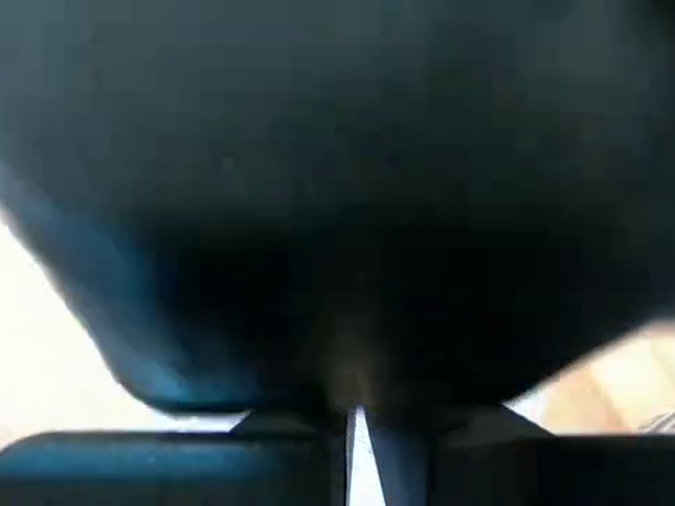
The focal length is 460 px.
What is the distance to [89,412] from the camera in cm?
21.2

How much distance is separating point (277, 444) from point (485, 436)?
32 millimetres

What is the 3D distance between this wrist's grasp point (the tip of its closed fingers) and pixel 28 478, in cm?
8.1

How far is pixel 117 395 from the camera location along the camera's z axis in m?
0.218

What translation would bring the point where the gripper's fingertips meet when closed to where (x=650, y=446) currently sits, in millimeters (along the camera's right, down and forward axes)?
(19, -5, -74)

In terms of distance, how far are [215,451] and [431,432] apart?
0.036m

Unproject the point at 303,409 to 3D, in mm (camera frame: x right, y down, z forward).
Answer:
(-5, 22, 65)

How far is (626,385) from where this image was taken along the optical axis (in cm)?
25.3

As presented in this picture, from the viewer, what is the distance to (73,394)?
216 millimetres

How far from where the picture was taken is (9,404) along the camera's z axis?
0.689 feet

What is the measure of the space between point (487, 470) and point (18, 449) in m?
0.041

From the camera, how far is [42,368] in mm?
220

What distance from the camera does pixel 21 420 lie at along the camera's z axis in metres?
0.207

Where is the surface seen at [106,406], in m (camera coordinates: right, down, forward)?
(-0.113, 0.075, 0.215)

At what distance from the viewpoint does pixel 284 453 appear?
0.034 meters

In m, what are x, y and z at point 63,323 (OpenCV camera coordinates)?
(-0.145, 0.038, 0.233)

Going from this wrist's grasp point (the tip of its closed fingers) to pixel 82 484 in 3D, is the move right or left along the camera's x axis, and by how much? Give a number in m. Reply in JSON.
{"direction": "left", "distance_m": 0.025}

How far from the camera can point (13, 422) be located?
0.676 feet

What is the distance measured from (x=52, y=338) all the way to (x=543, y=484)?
0.255 m
